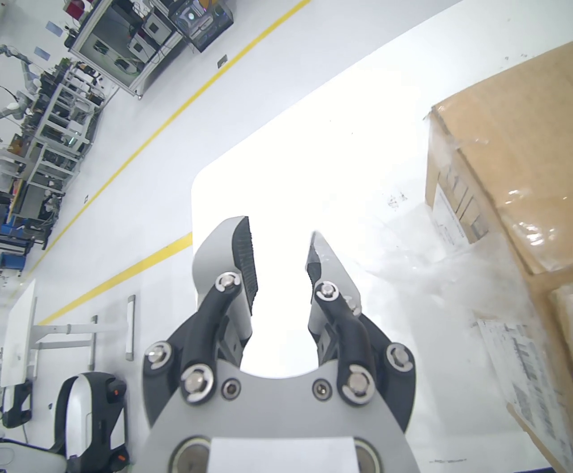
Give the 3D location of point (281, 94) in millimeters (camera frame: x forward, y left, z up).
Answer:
(1372, -20, 947)

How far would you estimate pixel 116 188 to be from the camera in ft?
7.984

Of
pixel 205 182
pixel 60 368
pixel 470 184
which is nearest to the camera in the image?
pixel 470 184

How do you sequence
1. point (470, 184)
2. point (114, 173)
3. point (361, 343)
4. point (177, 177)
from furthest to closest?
1. point (114, 173)
2. point (177, 177)
3. point (470, 184)
4. point (361, 343)

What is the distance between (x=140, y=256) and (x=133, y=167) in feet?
3.922

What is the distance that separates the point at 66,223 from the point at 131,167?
6.692 ft

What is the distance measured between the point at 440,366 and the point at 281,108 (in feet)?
4.883

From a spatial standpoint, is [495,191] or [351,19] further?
[351,19]

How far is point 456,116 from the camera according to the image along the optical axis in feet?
0.419

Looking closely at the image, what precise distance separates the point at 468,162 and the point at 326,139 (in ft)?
0.920

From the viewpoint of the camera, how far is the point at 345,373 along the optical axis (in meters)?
0.061

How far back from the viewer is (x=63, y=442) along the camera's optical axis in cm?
112.1

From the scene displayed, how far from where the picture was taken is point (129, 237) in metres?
1.950

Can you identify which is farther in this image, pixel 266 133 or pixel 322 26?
pixel 322 26

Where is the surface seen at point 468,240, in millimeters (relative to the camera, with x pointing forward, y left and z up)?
(162, -151, -2)

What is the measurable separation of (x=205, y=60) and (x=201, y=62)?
0.053 m

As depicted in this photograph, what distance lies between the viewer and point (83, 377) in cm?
128.1

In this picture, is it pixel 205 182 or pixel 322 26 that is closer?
pixel 205 182

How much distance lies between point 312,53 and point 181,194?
134.7 cm

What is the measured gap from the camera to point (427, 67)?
304mm

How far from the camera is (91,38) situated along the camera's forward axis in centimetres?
217.0

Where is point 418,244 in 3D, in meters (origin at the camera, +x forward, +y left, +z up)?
(0.261, -0.174, -0.007)

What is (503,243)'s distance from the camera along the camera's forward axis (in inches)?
4.37
